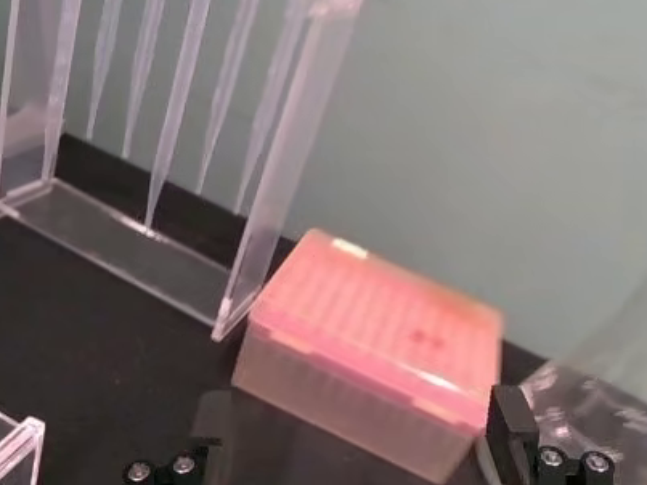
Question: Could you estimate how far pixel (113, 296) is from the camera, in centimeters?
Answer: Pixel (113, 296) sits about 33 centimeters away.

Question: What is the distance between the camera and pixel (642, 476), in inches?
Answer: That's 11 inches.

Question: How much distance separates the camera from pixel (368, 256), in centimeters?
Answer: Pixel (368, 256) sits about 35 centimeters away.

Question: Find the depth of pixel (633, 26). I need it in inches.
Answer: Around 23 inches.

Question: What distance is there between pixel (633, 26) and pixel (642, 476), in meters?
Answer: It comes to 0.45 meters.

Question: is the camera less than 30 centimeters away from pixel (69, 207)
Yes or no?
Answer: No

